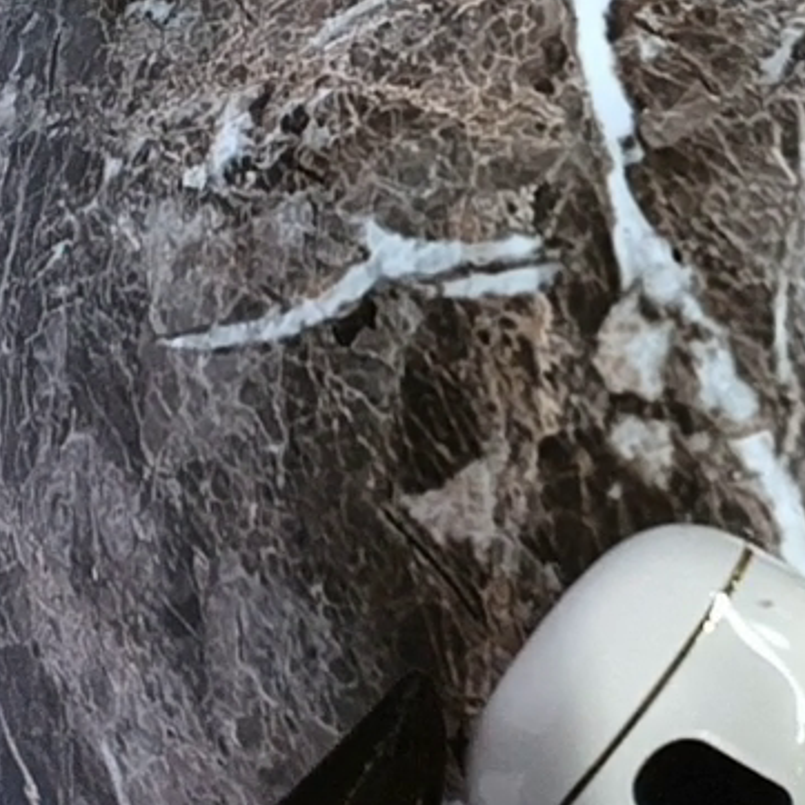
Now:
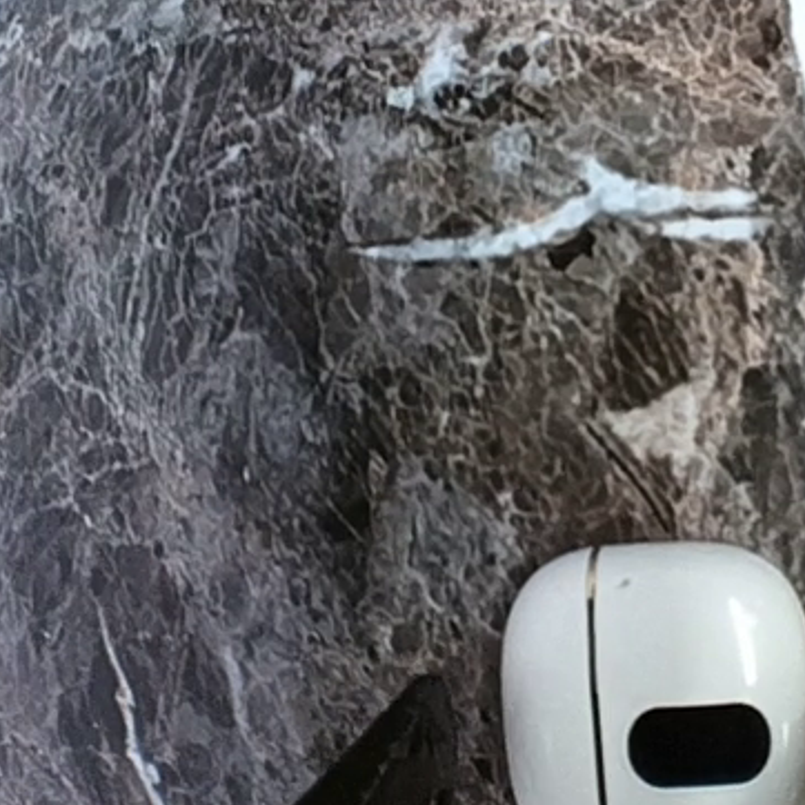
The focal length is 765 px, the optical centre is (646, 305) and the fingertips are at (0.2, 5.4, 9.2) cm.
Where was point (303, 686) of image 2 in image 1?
[171, 778]
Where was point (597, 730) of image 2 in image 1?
out of view
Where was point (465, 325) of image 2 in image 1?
[263, 413]
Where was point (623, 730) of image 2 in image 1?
out of view
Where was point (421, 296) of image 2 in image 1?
[222, 385]
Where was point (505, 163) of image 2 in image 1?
[289, 236]
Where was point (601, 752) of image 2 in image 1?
out of view
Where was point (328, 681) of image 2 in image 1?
[190, 774]
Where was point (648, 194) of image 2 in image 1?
[427, 253]
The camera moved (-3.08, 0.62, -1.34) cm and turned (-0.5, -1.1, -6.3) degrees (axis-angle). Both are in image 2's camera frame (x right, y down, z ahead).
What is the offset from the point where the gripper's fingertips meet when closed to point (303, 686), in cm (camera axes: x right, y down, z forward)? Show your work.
Match in image 1: (171, 778)
Lens distortion: too large to triangulate
Depth ≈ 11.7 cm
Right of the camera ≈ -6.2 cm
Down from the camera ≈ 6.9 cm
Offset = (right, down, depth) − fingertips = (-6.2, 6.9, 11.7) − (0.2, 5.4, 9.2) = (-6.4, 1.5, 2.5) cm
Is that point where the fingertips would close? no
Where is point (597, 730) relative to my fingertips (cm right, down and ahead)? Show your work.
Match in image 1: out of view, so can't triangulate
Depth ≈ 8.4 cm
Right of the camera ≈ -0.6 cm
Down from the camera ≈ 5.3 cm
Offset = (right, down, depth) − fingertips = (-0.6, 5.3, 8.4) − (0.2, 5.4, 9.2) = (-0.8, -0.1, -0.8) cm
Is that point where the fingertips would close? yes
